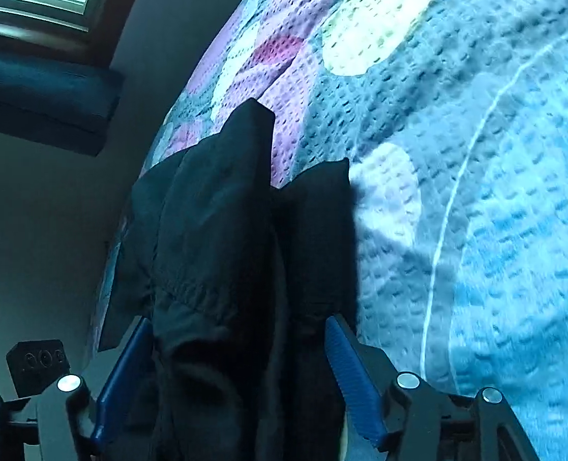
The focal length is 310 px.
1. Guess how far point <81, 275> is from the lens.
Approx. 46.2 inches
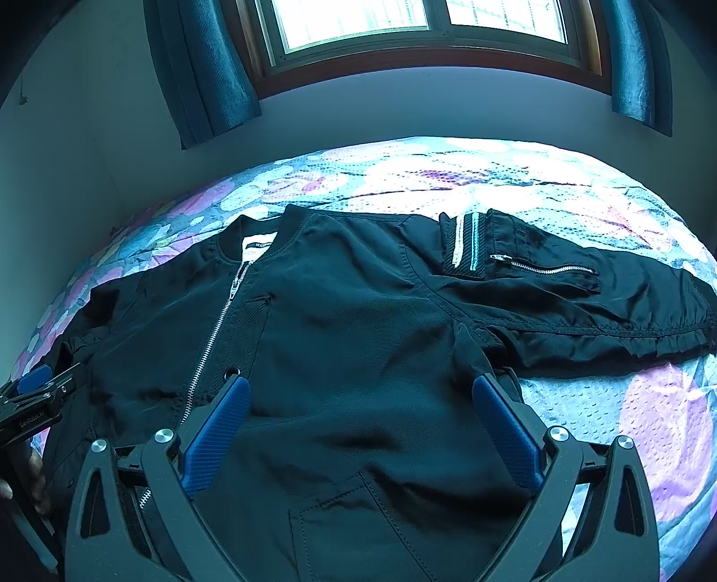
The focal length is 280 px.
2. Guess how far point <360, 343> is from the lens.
Approx. 7.8 inches
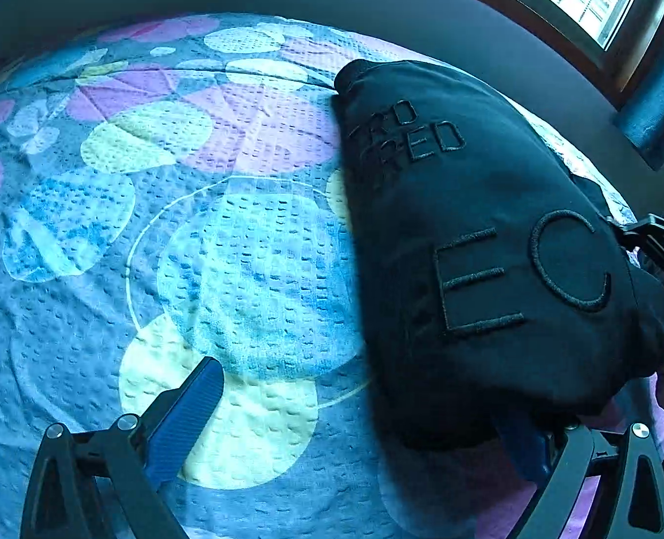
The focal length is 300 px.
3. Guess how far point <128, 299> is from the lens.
Approx. 4.5 inches
